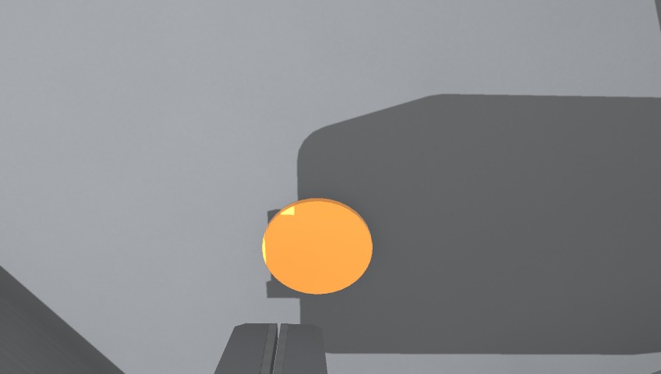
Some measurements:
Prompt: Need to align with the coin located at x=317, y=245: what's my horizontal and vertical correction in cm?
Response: 0.8 cm to the right and 1.5 cm up

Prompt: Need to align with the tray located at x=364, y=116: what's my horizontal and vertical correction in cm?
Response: 1.8 cm to the right and 4.6 cm up

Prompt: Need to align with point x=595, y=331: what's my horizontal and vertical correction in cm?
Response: 8.2 cm to the right and 1.4 cm down

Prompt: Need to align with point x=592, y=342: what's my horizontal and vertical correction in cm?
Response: 8.2 cm to the right and 1.8 cm down

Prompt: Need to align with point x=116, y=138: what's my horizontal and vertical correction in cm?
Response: 3.3 cm to the left and 4.1 cm up

